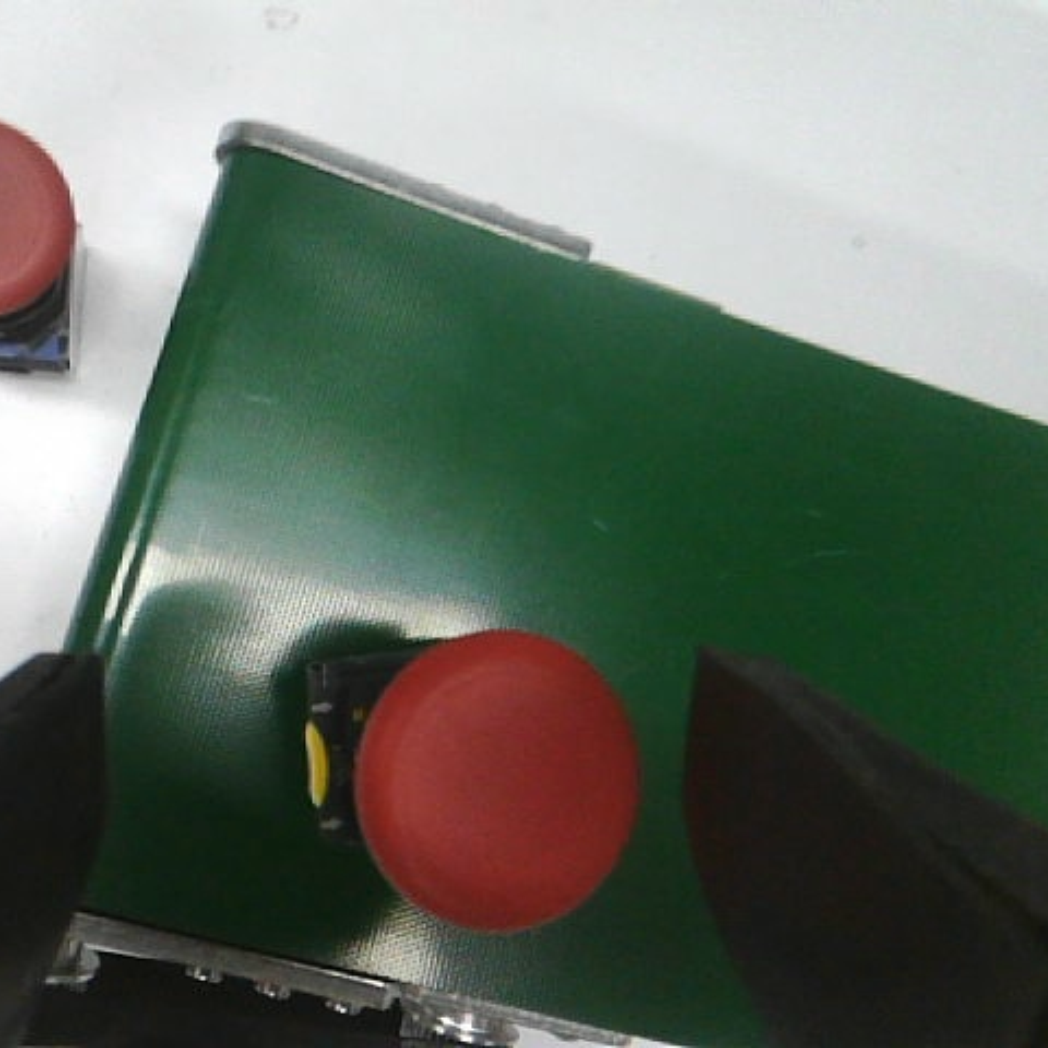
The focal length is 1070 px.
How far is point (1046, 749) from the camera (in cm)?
23.7
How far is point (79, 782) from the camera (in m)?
0.11
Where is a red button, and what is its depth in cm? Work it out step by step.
Location: (496, 776)
Opposite edges: (497, 632), (497, 931)
Apparent size = 931 - 632 = 299 px
Physical size: about 3.7 cm
Depth = focal length * physical size / apparent size = 1070 * 3.7 / 299 = 13.2 cm
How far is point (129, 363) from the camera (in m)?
0.28
